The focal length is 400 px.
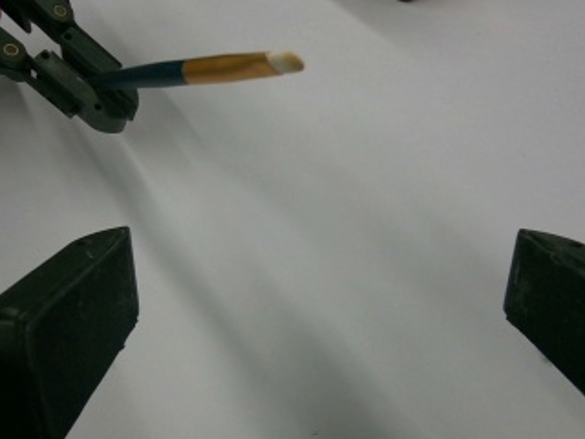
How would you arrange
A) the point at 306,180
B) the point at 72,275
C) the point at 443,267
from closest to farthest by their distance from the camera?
the point at 72,275 < the point at 443,267 < the point at 306,180

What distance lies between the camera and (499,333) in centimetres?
15.3

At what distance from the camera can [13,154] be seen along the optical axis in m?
0.22

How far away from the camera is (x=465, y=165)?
0.627 feet

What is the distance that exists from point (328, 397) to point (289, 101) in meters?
0.15

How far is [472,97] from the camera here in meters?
0.21

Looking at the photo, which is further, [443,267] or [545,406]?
[443,267]

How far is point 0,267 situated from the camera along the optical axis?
185 mm

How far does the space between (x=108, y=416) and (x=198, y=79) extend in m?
0.13

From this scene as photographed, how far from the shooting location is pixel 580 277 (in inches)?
2.90

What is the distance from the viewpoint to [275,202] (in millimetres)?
190

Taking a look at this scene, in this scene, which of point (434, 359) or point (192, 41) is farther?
point (192, 41)

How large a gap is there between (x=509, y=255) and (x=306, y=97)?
129 millimetres

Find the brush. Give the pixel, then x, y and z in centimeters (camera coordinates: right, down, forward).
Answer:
(211, 70), at (-2.3, -4.1, 11.0)

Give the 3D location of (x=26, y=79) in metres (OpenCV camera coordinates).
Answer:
(-0.109, -0.057, 0.160)

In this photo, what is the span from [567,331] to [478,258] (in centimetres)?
9.4

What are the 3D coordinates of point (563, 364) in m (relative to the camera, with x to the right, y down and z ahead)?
(0.054, 0.029, 0.079)

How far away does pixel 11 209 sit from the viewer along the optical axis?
201 mm
